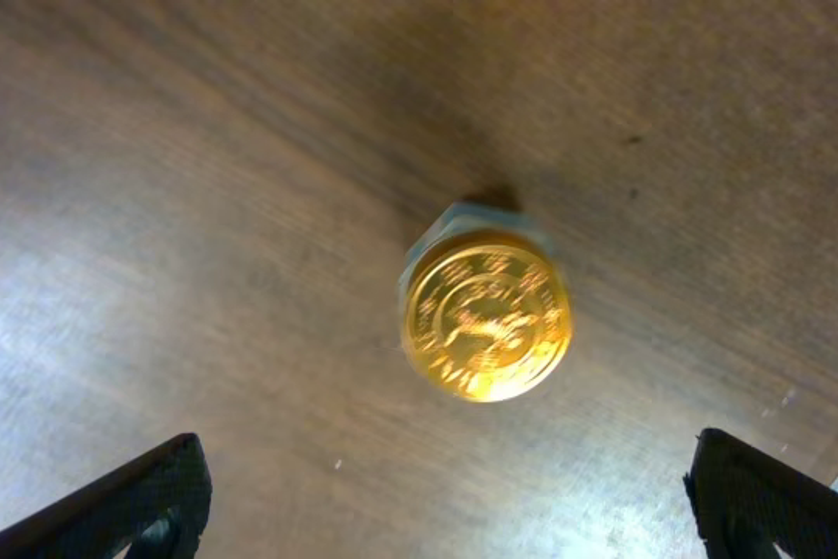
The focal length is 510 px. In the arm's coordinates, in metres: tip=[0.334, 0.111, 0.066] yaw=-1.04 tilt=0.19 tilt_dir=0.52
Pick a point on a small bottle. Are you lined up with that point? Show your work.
Small bottle: at (481, 292)
Going straight down, the gripper lands at: (452, 399)
Error right in the image ≈ 0.006 m
Error up in the image ≈ 0.026 m
Image right, in the arm's axes = (cos(yaw), sin(yaw)) = (cos(-1.04), sin(-1.04)) = (0.506, -0.862)
Image up, in the arm's axes = (-sin(yaw), cos(yaw)) = (0.862, 0.506)
Move = error right · image right + error up · image up = 0.006 · (0.506, -0.862) + 0.026 · (0.862, 0.506) = (0.025, 0.008) m
New position = tip + move = (0.334, 0.111) + (0.025, 0.008) = (0.359, 0.119) m
Distance to move = √(0.025² + 0.008²) = 0.026 m
Lined up (within 0.02 m)? 0.026 ≥ 0.02, so no
